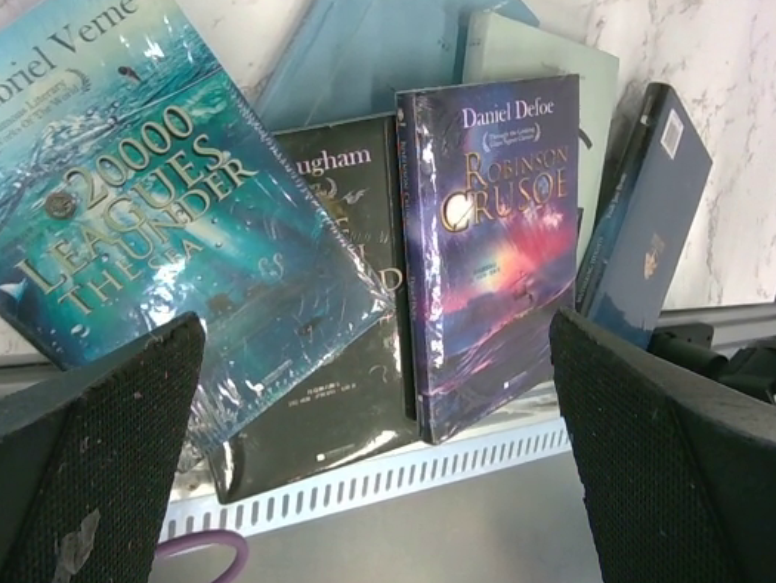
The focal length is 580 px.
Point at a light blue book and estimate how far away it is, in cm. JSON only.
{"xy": [382, 31], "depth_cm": 35.3}
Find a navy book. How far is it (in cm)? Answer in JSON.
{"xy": [487, 150], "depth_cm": 34.1}
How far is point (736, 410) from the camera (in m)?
0.084
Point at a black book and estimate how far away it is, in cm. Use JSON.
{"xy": [349, 413], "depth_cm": 36.5}
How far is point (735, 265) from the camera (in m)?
0.669
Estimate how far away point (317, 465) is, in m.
0.367
